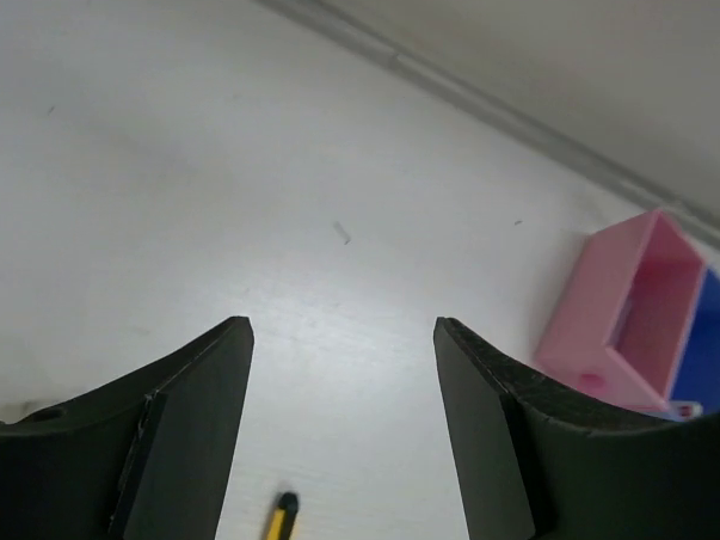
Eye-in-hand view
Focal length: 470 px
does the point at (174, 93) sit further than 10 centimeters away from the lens yes
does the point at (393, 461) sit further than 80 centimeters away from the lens no
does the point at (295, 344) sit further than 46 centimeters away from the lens no
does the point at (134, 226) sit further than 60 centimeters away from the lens no
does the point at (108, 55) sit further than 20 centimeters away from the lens yes
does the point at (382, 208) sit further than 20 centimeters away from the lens yes
